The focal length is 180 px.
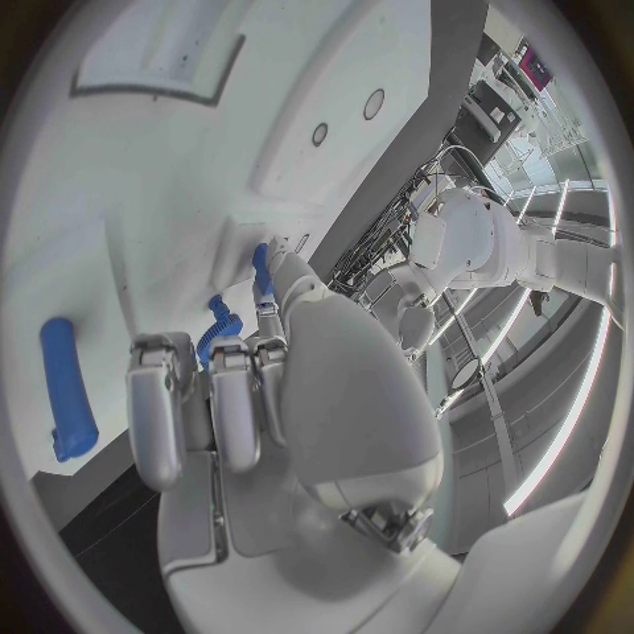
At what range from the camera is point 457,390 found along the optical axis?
1.961 feet

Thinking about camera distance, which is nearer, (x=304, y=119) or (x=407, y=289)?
(x=304, y=119)

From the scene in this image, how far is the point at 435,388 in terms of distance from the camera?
2.644m

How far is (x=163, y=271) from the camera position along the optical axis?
0.255ft

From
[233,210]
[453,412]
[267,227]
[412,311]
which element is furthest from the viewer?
[453,412]

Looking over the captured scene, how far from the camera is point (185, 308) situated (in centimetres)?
11.6

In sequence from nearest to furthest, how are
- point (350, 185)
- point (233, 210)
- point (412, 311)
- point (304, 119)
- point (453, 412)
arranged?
point (304, 119) → point (233, 210) → point (350, 185) → point (412, 311) → point (453, 412)

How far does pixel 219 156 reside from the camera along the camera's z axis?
0.204 ft

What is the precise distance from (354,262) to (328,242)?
0.337m

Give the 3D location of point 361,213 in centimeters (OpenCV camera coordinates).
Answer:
(9.5, -15.8, 31.0)

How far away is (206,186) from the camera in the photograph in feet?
0.223

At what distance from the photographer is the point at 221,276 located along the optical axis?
116 mm

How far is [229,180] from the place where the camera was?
0.076 meters

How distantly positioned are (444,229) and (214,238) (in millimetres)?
207

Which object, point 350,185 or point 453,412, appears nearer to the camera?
point 350,185

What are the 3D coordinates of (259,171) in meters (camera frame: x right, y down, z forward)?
(-0.029, -0.065, 0.083)

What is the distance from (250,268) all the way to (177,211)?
0.078 m

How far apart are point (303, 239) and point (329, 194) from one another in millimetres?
46

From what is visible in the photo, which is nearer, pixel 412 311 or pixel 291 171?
pixel 291 171

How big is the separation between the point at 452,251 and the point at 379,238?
415 mm

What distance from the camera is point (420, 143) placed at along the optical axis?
9.35 inches

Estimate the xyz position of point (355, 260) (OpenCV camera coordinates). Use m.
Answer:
(0.157, -0.158, 0.603)

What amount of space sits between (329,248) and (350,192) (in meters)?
0.145
